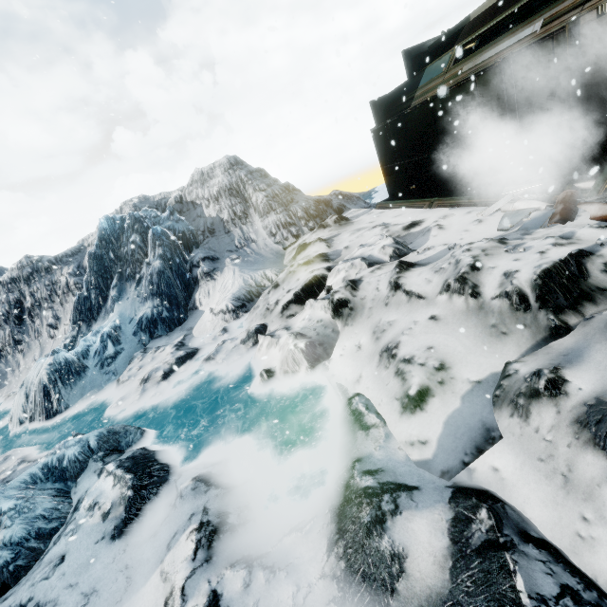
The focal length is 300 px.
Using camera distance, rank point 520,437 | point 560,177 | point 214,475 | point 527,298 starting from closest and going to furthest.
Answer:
point 520,437 < point 527,298 < point 214,475 < point 560,177

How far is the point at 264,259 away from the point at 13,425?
1006cm

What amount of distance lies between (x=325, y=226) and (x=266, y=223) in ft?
11.4

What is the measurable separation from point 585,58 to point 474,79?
221 cm

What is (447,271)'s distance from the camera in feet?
16.3

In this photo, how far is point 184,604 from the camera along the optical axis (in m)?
3.06

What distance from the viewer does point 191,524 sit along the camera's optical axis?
3.87 m

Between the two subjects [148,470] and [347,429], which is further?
[148,470]

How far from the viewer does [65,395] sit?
9258 millimetres

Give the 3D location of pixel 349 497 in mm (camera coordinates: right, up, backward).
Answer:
(509, -2144, -3355)

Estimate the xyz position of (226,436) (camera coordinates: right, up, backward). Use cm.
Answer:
(-142, -244, -556)

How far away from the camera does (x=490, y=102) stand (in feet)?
23.1

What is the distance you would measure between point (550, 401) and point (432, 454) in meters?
1.30

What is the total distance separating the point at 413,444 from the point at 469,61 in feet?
30.2

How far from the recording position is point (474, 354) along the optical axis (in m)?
4.01

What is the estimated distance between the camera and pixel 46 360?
31.9 feet

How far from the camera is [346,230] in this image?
11.4 metres

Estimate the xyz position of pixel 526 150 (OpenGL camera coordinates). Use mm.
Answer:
(4996, 3426, -6789)

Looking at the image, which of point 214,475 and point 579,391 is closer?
point 579,391

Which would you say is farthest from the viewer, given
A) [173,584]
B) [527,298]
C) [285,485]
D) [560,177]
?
[560,177]

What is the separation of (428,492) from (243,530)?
7.40 feet

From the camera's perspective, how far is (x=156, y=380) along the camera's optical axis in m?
8.22

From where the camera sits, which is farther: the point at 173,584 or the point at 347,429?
the point at 347,429
